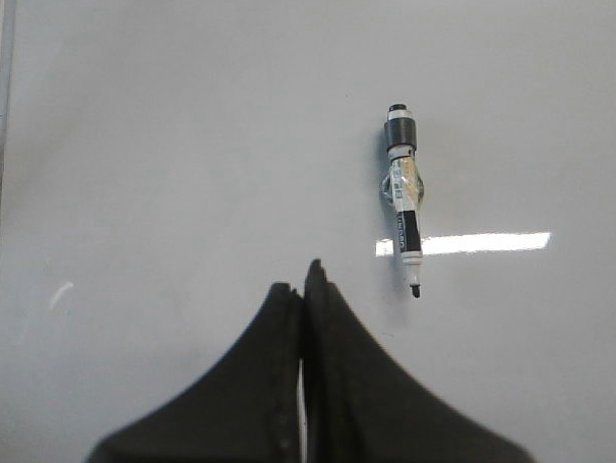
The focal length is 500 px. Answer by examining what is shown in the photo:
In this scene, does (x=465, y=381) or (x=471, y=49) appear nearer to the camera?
(x=465, y=381)

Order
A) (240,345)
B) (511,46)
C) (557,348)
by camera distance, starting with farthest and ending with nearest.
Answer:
(511,46), (557,348), (240,345)

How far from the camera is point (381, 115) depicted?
0.380 m

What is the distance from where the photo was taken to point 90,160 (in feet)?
1.284

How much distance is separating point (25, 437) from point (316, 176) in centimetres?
28.4

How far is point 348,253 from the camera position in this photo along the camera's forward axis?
1.212ft

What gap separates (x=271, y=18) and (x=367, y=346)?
0.363 meters

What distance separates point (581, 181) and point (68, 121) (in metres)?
0.394

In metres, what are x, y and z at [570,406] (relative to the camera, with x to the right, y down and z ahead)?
(0.177, 0.117, 0.346)

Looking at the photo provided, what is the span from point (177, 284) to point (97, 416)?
4.26 inches

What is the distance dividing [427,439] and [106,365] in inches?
14.07

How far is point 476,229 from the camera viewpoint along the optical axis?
0.364 m

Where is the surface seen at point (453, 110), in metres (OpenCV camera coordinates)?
(0.111, -0.092, 0.376)

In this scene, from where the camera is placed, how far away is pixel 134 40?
40.3 centimetres

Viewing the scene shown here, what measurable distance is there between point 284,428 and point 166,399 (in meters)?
0.331

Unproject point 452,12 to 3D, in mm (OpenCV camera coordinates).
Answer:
(113, -171, 385)

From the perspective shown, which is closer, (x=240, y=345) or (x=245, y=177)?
(x=240, y=345)

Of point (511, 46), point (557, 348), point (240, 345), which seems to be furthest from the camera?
point (511, 46)

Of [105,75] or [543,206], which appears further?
[105,75]

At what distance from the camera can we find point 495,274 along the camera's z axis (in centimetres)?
35.9

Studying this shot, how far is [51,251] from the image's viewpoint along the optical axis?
0.384 m

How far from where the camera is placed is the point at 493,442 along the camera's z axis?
63 mm

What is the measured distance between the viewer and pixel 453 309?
35.9cm
